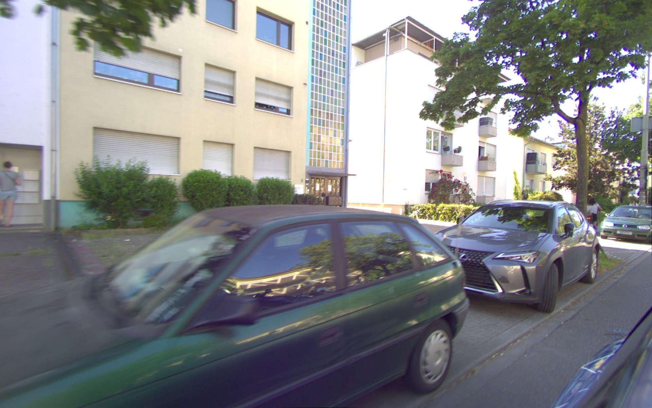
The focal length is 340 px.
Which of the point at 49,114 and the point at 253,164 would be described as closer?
the point at 49,114

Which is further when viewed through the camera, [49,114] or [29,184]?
[29,184]

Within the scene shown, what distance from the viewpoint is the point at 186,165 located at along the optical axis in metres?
12.0

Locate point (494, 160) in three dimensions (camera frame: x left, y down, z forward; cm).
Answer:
(-1436, -319, 2800)

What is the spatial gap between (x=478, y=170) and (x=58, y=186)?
1087 inches

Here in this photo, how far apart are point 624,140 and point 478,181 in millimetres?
9700

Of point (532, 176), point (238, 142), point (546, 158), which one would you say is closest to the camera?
point (238, 142)

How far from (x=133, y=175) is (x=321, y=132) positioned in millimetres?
10548

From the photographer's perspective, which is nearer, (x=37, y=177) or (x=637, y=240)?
(x=37, y=177)

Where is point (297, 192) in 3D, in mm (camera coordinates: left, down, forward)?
(1070, -333, 15232)

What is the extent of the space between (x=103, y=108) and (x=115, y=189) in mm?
2695

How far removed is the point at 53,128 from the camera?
9497 mm

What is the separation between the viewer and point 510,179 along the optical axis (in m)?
35.7

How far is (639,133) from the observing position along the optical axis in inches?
745

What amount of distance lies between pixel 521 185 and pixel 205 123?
3364cm

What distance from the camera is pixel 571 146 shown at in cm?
3257

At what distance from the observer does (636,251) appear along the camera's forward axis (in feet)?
34.2

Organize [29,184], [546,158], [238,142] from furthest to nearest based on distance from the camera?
[546,158], [238,142], [29,184]

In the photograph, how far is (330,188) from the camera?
1666 cm

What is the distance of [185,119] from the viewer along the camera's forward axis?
11958 mm

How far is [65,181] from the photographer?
387 inches

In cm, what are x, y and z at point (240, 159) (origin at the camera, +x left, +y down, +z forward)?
(320, -155, 1338)

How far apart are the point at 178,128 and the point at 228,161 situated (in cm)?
221
